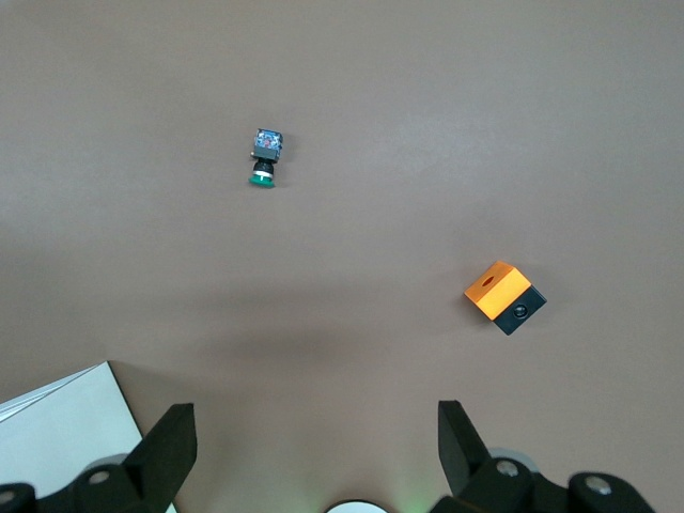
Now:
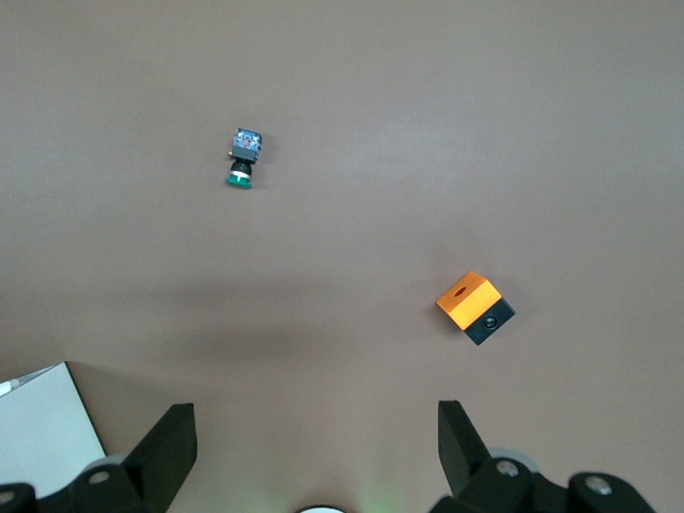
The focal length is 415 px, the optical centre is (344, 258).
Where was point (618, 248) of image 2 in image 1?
[657, 230]
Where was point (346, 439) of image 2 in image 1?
[378, 434]
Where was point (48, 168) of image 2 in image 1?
[85, 178]
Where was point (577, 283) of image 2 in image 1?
[614, 269]
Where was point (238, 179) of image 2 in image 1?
[261, 178]
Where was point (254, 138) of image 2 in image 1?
[275, 137]
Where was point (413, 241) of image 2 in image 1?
[437, 231]
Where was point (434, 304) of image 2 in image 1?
[462, 294]
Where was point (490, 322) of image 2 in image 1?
[520, 311]
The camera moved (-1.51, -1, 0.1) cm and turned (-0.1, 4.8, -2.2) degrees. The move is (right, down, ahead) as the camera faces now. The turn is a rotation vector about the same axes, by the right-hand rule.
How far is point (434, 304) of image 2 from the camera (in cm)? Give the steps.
In image 1: (462, 294)
Lens distortion: small
With the camera's turn undone = (462, 294) rotated by (0.1, -4.8, 2.2) degrees = (424, 296)
Shift in x = 424 - 434 = -10 px
Pixels from centre = 424 - 344 = 80 px
Depth = (focal length × move right - pixels from centre × move ahead) / shift = (415 × (-1.51) - 80 × 0.1) / (-10) = (-626.65 - 8) / (-10) = -634.65 / (-10) = 63.5 cm
